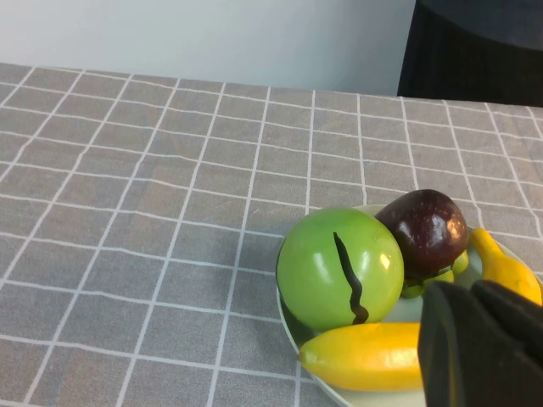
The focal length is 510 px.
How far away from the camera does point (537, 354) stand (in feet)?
0.28

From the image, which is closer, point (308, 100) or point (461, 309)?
point (461, 309)

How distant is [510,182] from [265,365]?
312 mm

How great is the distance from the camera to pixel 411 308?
36.4cm

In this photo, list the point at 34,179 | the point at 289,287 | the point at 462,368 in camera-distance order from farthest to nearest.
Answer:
1. the point at 34,179
2. the point at 289,287
3. the point at 462,368

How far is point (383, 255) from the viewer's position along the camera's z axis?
29.6cm

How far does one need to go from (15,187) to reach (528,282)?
1.330ft

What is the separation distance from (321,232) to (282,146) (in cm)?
22.9

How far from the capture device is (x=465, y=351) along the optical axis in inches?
3.09

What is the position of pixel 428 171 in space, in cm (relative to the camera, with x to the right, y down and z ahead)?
(15.4, -3.8, 49.7)

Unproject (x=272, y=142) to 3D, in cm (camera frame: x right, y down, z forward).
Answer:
(0.5, -6.9, 51.9)

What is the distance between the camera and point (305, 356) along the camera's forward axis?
11.42 inches

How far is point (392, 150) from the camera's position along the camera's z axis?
1.709 feet

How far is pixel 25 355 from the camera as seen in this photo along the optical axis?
0.33 meters

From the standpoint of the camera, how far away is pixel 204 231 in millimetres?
417

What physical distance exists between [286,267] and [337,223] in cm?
4.0

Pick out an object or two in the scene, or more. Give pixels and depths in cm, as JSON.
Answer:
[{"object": "plate", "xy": [288, 318], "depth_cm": 32.7}]

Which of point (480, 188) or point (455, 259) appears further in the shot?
point (480, 188)
